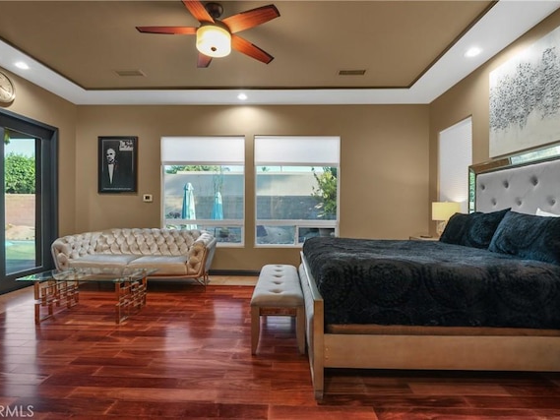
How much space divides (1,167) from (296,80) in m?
4.07

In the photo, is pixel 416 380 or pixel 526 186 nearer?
pixel 416 380

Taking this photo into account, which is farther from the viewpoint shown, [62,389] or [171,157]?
[171,157]

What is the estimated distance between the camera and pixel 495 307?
1.80 meters

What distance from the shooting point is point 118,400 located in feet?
5.78

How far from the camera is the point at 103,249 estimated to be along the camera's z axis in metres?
4.69

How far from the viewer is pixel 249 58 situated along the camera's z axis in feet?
12.2

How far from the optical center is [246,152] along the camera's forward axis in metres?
5.17

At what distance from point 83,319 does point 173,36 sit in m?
3.08

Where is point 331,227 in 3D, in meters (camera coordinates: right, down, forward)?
(0.87, 0.30, 5.24)

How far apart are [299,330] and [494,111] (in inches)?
127

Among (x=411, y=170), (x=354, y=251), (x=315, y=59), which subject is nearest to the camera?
(x=354, y=251)

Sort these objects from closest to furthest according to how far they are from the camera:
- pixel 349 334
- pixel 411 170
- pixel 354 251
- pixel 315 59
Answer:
pixel 349 334 < pixel 354 251 < pixel 315 59 < pixel 411 170

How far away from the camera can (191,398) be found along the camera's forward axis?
1.80 m

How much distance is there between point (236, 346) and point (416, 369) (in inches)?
52.3

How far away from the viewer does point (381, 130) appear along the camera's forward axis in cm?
513

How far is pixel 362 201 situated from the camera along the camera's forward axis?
5.17m

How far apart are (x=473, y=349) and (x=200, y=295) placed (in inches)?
120

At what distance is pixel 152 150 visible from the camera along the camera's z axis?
17.1 ft

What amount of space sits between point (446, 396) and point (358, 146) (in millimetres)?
3992

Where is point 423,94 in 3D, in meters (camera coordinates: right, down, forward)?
(2.21, -1.78, 4.74)

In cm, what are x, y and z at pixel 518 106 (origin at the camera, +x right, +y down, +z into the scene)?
(238, -104, 309)

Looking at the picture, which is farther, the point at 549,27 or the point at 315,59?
the point at 315,59
